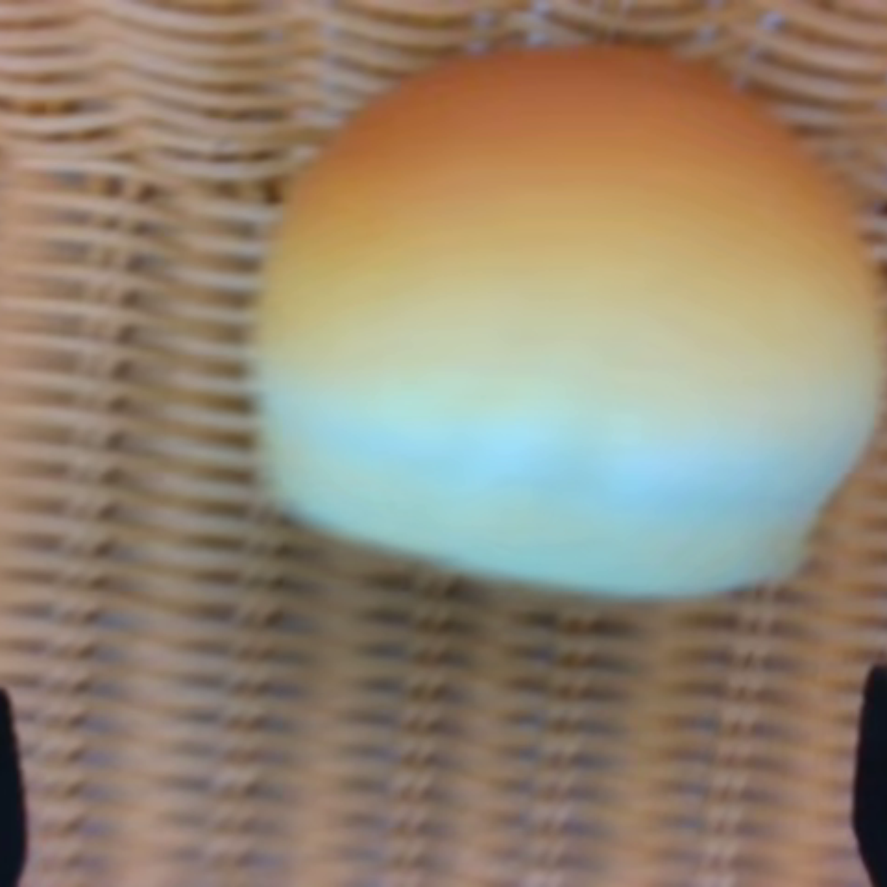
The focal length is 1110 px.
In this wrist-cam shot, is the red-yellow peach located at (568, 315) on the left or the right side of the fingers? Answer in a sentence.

In the photo, the red-yellow peach located at (568, 315) is found to the right of the gripper.

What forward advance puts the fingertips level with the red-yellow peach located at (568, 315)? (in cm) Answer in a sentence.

Measured along the approach axis, the fingertips are short of the red-yellow peach located at (568, 315) by 1.2 centimetres.

